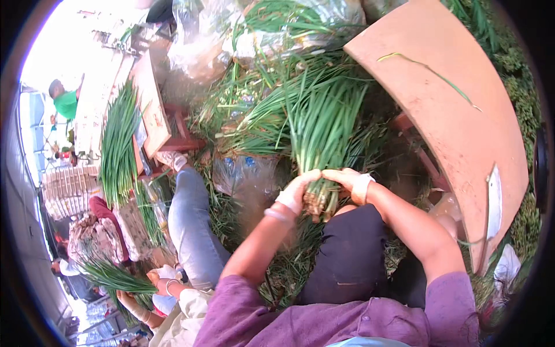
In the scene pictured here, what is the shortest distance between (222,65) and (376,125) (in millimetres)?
697

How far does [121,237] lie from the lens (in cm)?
92.1

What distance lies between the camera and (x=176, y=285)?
16.95 inches

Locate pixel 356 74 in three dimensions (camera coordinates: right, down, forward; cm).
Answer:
(24.1, -28.7, 45.2)

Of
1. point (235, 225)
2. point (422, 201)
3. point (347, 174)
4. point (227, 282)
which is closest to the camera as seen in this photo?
point (227, 282)

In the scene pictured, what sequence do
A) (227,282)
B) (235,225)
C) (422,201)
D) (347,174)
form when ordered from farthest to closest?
(235,225) > (422,201) > (347,174) > (227,282)

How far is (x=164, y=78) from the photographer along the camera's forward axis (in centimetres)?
92.6

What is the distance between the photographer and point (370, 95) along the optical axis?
0.558 meters

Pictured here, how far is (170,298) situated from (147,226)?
1.806ft

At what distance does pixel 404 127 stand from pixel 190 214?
682mm

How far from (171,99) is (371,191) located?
1158 millimetres

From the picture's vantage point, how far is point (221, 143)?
0.622 metres

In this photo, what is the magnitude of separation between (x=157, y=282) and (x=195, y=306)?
240 millimetres

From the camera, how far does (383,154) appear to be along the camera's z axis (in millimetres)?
579

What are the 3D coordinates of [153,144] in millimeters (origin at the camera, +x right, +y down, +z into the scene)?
(-363, -69, 423)

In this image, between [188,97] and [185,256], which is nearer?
[185,256]

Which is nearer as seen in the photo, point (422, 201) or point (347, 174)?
point (347, 174)

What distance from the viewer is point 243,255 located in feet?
1.082

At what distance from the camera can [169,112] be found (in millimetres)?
740

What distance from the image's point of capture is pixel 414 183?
0.529 m

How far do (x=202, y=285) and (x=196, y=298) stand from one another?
0.061m

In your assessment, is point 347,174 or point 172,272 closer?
point 347,174

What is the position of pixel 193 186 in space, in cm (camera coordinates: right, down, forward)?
(-27.6, 6.0, 53.8)
